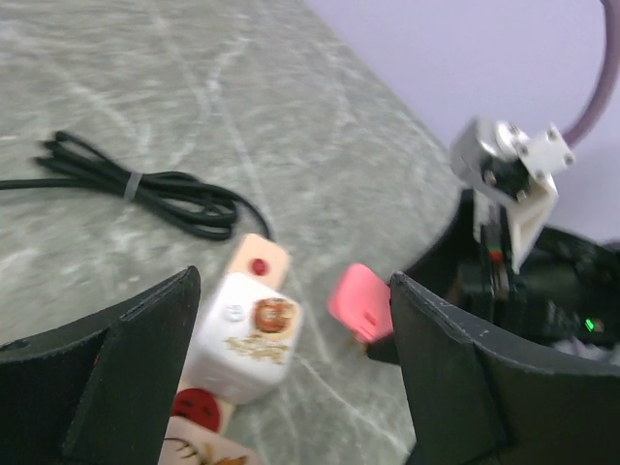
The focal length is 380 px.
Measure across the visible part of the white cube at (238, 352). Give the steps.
Real size ≈ 7.5 cm
Opposite edges: (220, 396), (266, 286)
Size in pixels = √((266 - 220)² + (396 - 286)²) = 119 px
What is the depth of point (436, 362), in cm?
9.5
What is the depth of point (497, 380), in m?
0.065
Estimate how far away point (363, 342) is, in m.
0.283
